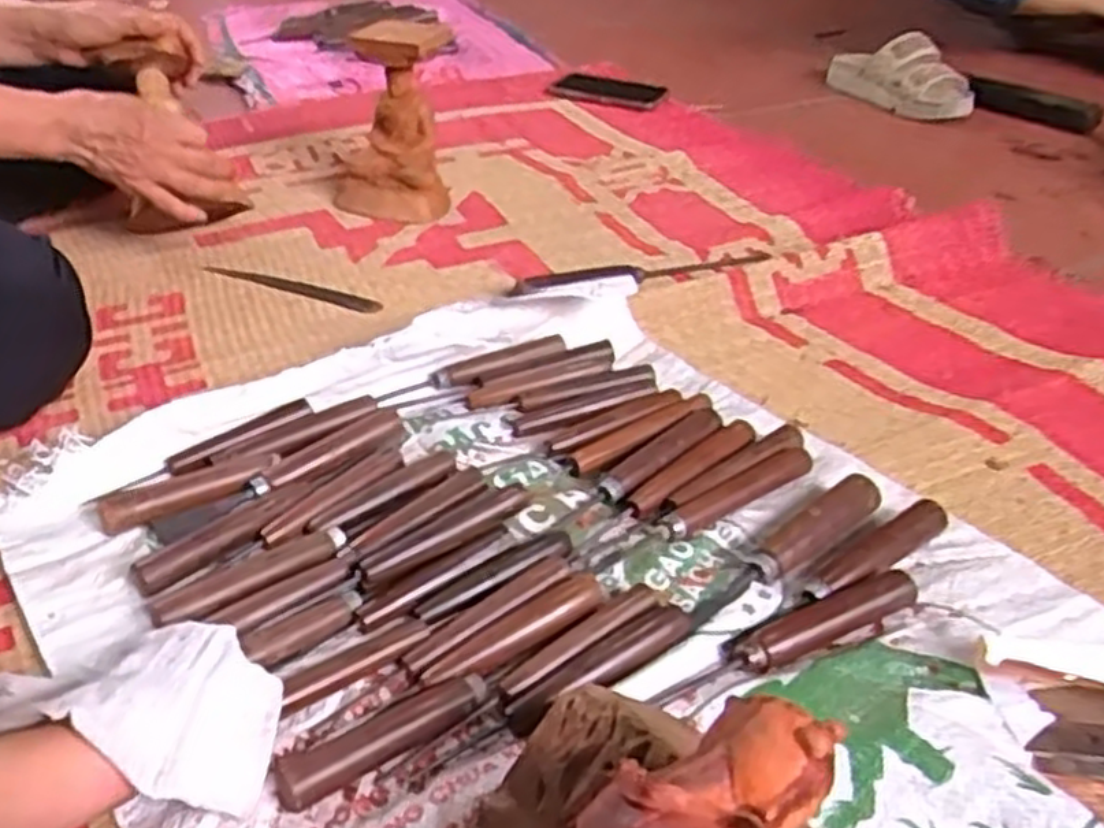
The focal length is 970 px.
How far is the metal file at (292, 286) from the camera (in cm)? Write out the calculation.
Edge pixels: (209, 266), (379, 310)
Physical size ≈ 16.0 cm
Size in pixels = √((379 − 209)² + (310 − 266)²) = 176 px
Distance from the camera = focal length × physical size / size in pixels = 970 × 16.0 / 176 = 88.2 cm
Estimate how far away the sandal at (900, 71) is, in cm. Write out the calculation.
Edge pixels: (834, 56), (973, 112)
Physical size ≈ 19.6 cm
Size in pixels = √((973 − 834)² + (112 − 56)²) = 150 px
Distance from the camera = focal length × physical size / size in pixels = 970 × 19.6 / 150 = 126.7 cm
